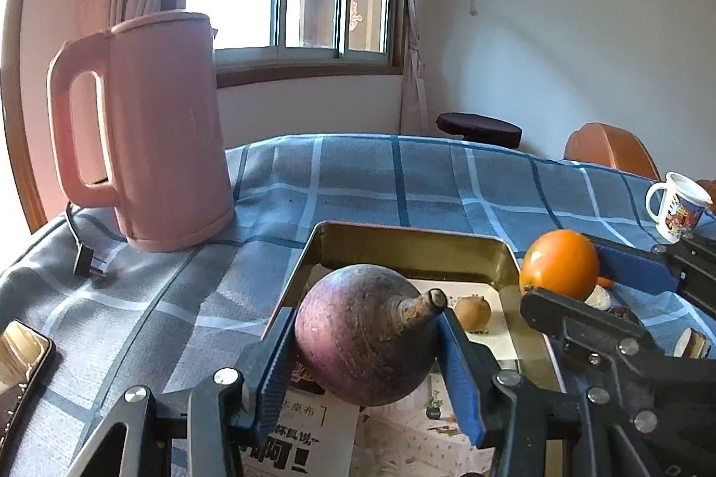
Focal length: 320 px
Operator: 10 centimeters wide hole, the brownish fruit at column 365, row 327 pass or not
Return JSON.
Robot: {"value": true}
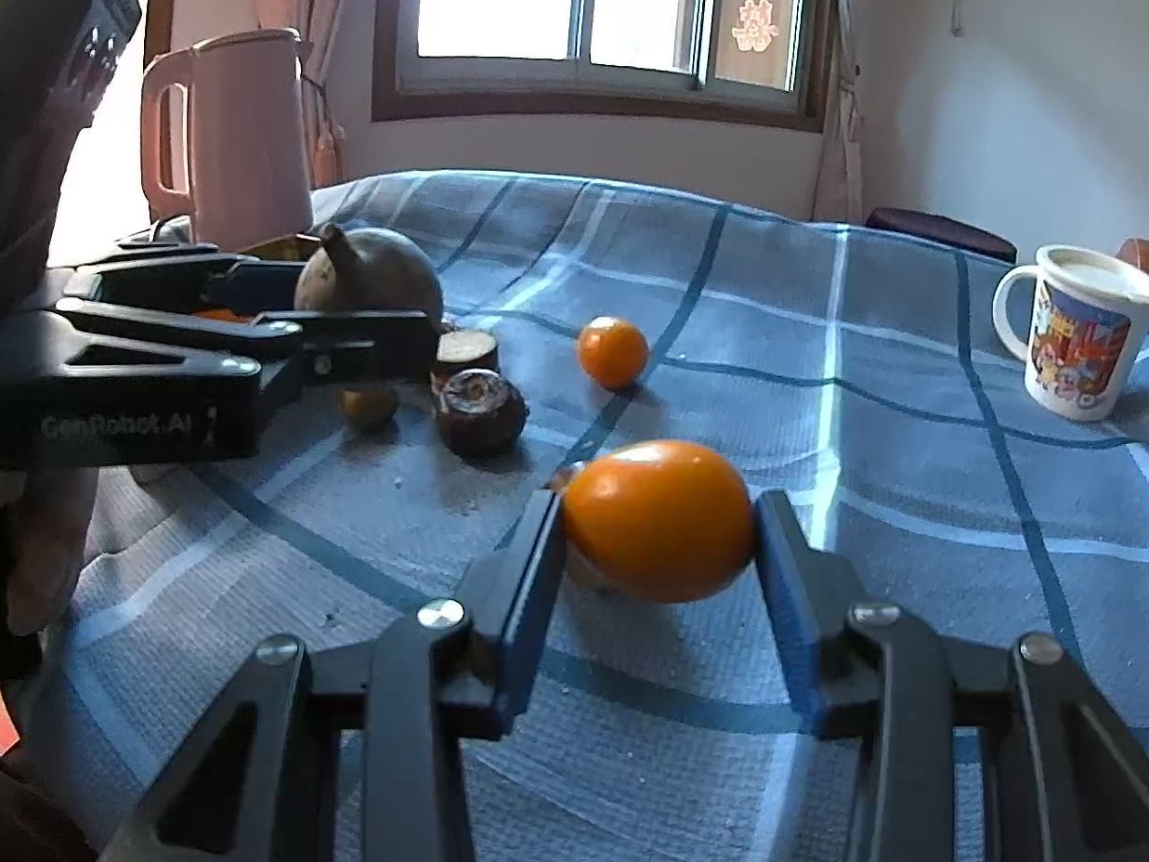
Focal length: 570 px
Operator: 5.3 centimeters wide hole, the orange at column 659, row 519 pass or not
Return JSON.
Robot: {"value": true}
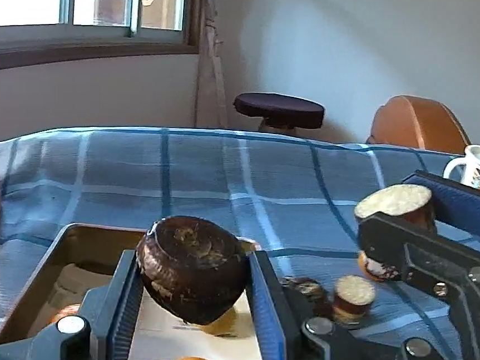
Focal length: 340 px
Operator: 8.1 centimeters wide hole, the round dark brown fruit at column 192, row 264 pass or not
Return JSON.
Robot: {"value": true}
